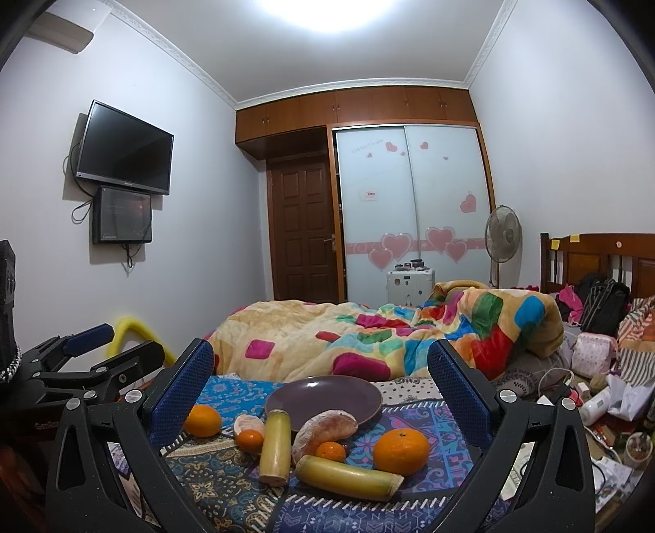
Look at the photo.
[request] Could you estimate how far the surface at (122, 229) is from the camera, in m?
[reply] 1.027 m.
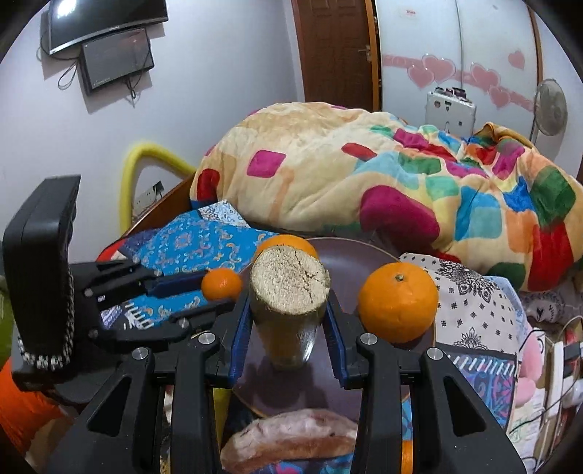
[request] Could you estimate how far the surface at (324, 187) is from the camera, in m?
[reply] 0.447 m.
